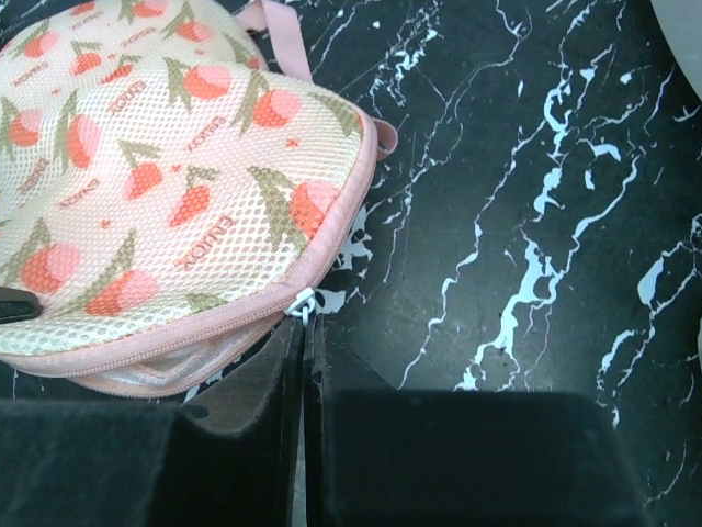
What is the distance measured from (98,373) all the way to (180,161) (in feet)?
0.297

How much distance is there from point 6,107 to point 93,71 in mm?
47

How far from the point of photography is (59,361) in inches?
5.08

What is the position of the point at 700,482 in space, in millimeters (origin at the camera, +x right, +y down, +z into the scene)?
(167, 105, 231)

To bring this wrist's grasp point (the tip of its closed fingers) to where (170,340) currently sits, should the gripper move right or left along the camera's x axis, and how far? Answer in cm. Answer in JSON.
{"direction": "left", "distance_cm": 3.7}

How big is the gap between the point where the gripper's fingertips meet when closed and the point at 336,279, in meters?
0.129

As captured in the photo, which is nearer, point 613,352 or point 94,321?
point 94,321

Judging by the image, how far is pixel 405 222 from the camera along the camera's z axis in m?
0.279

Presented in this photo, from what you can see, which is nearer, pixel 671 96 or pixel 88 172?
pixel 88 172

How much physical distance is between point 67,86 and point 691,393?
346mm

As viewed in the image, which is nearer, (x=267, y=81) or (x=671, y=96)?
(x=267, y=81)

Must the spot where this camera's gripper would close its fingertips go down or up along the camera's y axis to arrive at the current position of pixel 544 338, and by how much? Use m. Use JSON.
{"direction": "down", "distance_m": 0.021}

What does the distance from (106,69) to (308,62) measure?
12.8cm

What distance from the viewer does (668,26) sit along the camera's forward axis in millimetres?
266

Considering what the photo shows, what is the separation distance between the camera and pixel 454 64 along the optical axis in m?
0.299

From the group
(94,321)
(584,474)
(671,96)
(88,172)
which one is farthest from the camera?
(671,96)

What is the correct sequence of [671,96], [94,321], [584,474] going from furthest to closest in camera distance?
1. [671,96]
2. [94,321]
3. [584,474]

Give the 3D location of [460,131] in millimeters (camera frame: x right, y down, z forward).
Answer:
(65, -79, 288)

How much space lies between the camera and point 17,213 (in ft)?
0.630

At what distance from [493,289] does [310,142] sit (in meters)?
0.139

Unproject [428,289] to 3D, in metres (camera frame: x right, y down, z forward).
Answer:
(0.043, 0.014, 0.269)

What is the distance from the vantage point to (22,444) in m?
0.030

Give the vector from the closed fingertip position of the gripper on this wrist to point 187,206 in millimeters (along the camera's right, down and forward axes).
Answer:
(-45, -39, 20)

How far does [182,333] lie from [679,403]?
24.2cm

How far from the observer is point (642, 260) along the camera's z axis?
0.846 feet

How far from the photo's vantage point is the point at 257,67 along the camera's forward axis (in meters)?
0.276

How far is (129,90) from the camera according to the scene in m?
0.220
